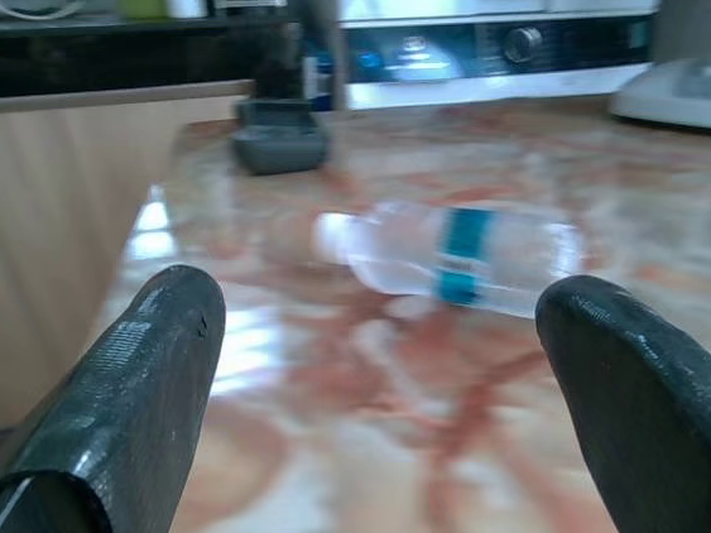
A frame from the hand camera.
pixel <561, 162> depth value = 49.1 cm
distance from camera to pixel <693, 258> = 31.8 cm
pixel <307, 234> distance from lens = 35.4 cm
